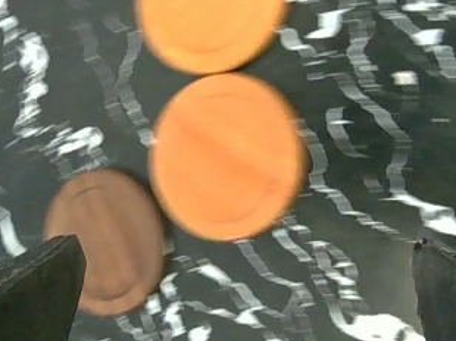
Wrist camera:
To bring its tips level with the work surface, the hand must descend 14.4 cm.
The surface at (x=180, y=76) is 0.0 cm above the work surface.
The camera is 27.6 cm above the work surface.
